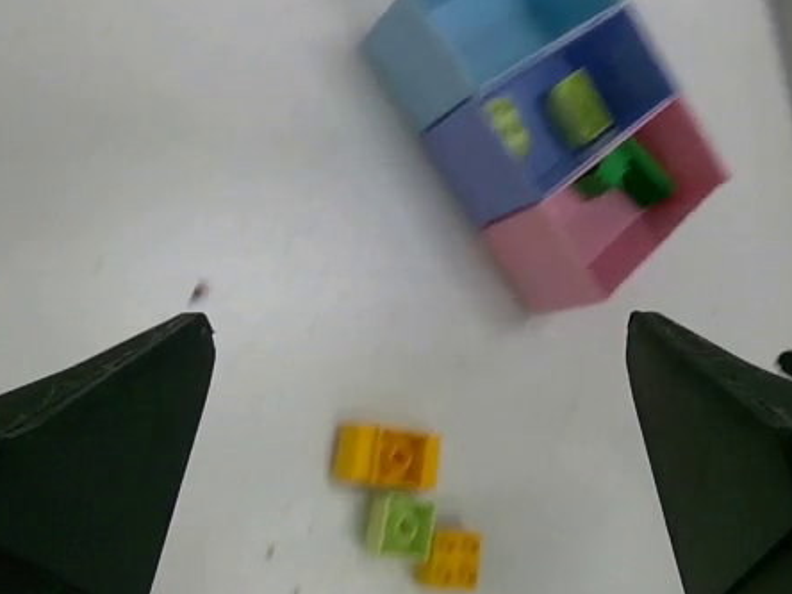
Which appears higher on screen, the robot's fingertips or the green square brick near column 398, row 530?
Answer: the robot's fingertips
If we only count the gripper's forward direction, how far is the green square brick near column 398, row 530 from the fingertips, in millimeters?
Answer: 40
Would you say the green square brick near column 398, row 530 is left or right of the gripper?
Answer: left
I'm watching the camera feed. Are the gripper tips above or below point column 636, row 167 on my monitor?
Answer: below
